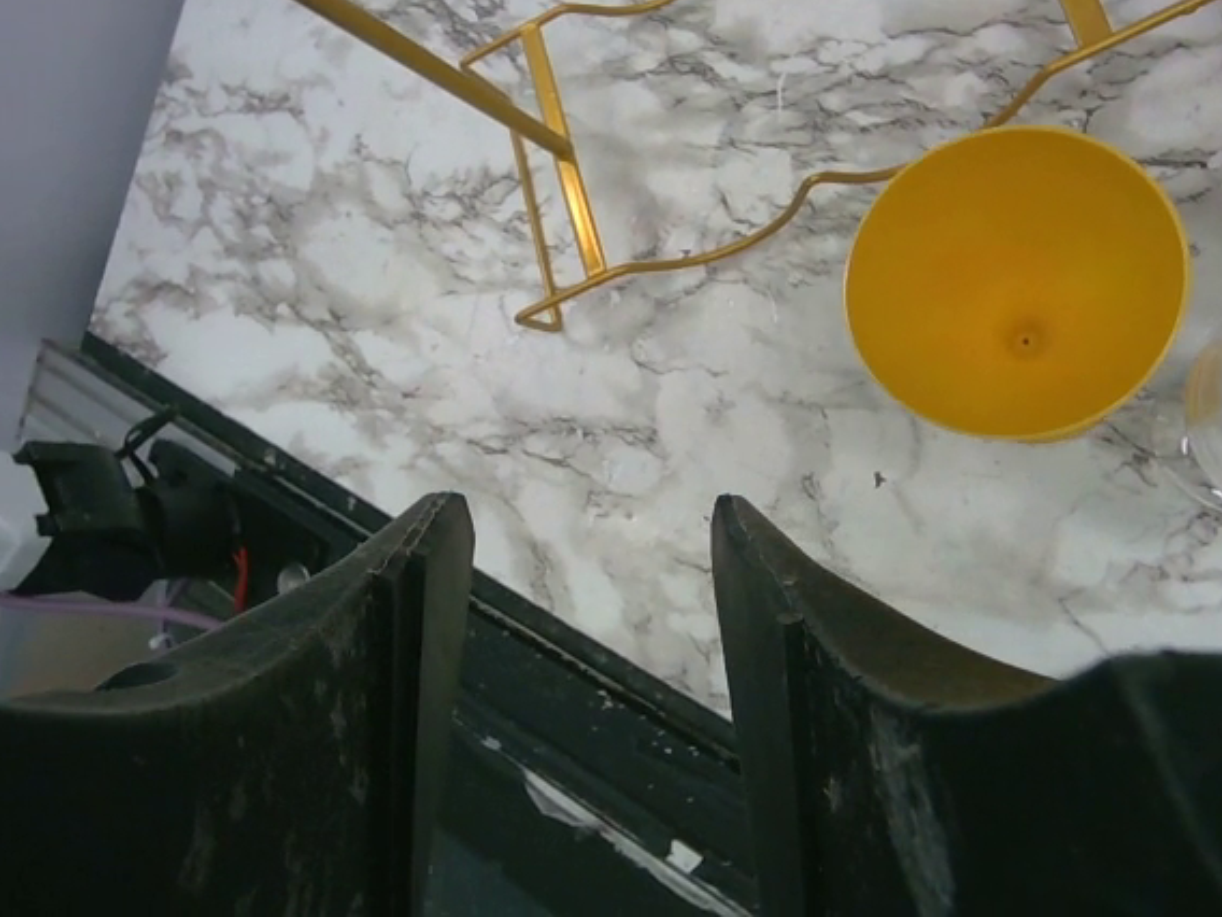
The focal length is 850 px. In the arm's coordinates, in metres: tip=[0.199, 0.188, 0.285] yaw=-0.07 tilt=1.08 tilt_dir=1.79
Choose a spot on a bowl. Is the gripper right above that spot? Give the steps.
Bowl: pixel (1016, 280)
Going straight down, the gripper lands at: (896, 517)
Error right in the image ≈ 0.063 m
Error up in the image ≈ 0.081 m
Image right, in the arm's axes = (cos(yaw), sin(yaw)) = (cos(-0.07), sin(-0.07)) = (0.998, -0.070)
Image up, in the arm's axes = (-sin(yaw), cos(yaw)) = (0.070, 0.998)
Move = error right · image right + error up · image up = 0.063 · (0.998, -0.070) + 0.081 · (0.070, 0.998) = (0.069, 0.076) m
Goal = tip + move = (0.199, 0.188) + (0.069, 0.076) = (0.268, 0.264) m
Distance to move = √(0.069² + 0.076²) = 0.103 m
Lined up (within 0.02 m)? 0.103 ≥ 0.02, so no
